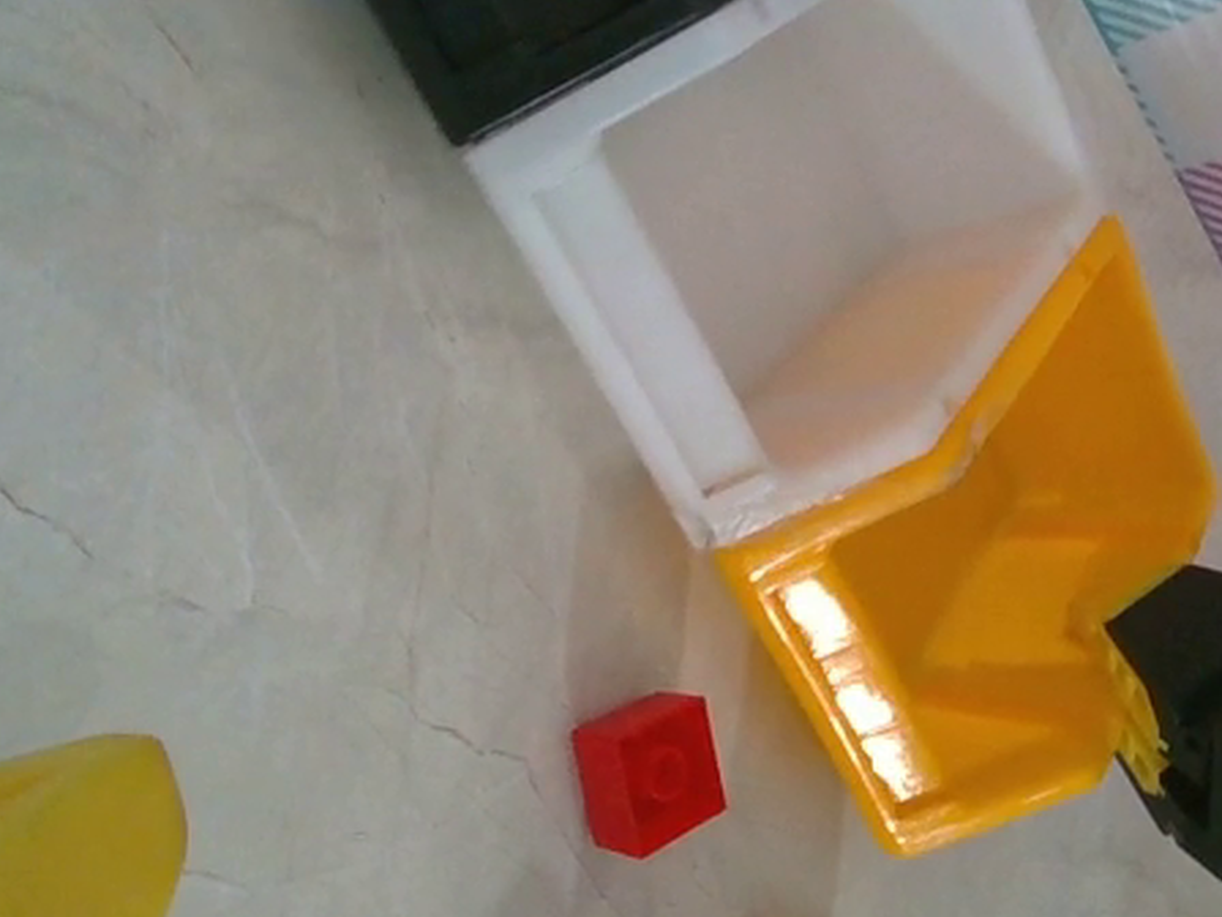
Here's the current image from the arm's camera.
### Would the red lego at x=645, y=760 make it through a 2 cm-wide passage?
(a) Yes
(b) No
b

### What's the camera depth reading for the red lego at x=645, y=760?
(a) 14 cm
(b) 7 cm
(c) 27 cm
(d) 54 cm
c

